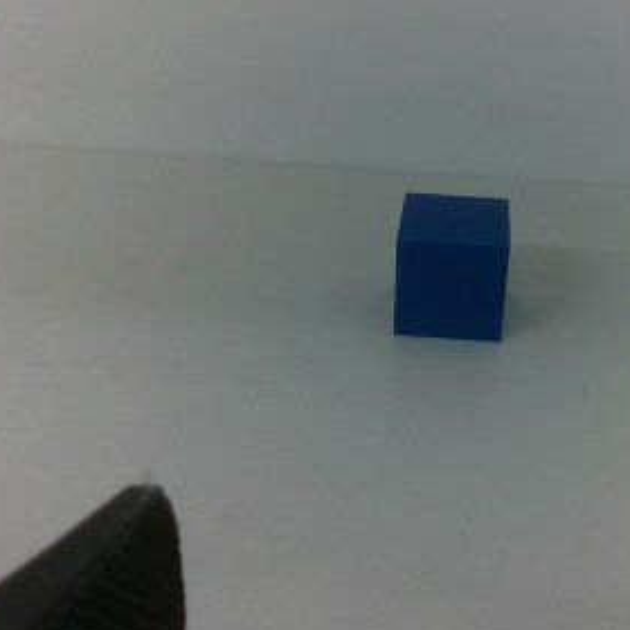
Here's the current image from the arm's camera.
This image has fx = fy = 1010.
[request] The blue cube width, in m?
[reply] 0.050 m
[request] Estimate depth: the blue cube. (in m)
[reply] 0.460 m
